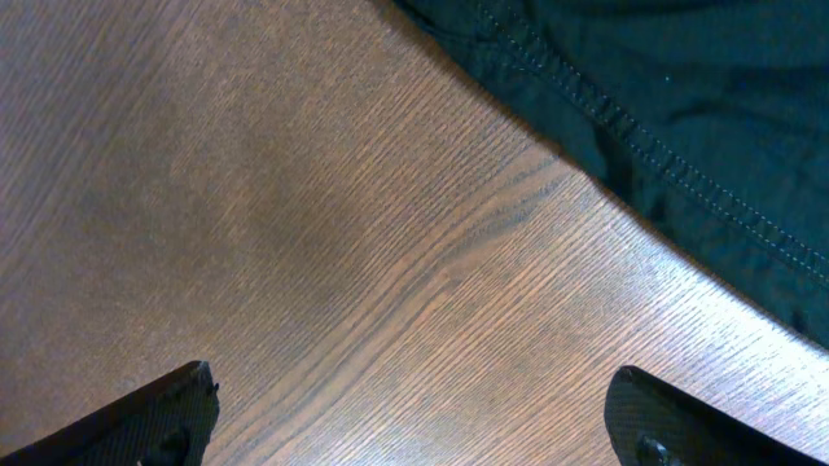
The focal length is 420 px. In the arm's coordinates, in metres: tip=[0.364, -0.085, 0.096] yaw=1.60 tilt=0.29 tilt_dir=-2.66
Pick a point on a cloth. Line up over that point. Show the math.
Cloth: at (671, 86)
Spot straight below the gripper: (440, 267)
Error right in the image ~ 0.093 m
Error up in the image ~ 0.080 m
Image right, in the arm's axes = (cos(yaw), sin(yaw)) = (cos(1.60), sin(1.60)) = (-0.029, 1.000)
Image up, in the arm's axes = (-sin(yaw), cos(yaw)) = (-1.000, -0.029)
Move = error right * image right + error up * image up = 0.093 * (-0.029, 1.000) + 0.080 * (-1.000, -0.029) = (-0.083, 0.091) m
Target = tip + move = (0.364, -0.085) + (-0.083, 0.091) = (0.281, 0.006) m
Distance to move = sqrt((-0.083)**2 + 0.091**2) = 0.123 m
Lined up before the move (within 0.02 m)? 0.123 >= 0.02, so no
